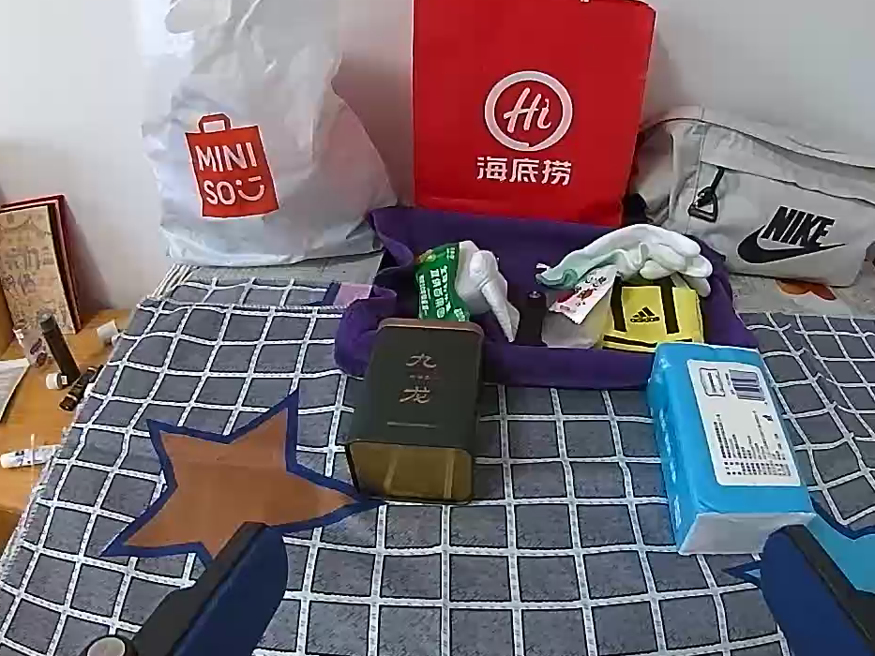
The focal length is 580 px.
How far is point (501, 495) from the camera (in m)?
0.391
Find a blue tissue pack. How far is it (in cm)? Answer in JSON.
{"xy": [727, 439], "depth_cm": 37.1}
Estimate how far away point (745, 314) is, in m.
0.576
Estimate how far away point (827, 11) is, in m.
0.553
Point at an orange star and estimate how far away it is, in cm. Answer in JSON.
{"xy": [225, 479], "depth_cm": 36.7}
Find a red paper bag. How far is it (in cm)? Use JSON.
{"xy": [530, 99], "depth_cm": 51.6}
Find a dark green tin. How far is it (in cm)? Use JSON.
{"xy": [414, 404], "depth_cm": 36.1}
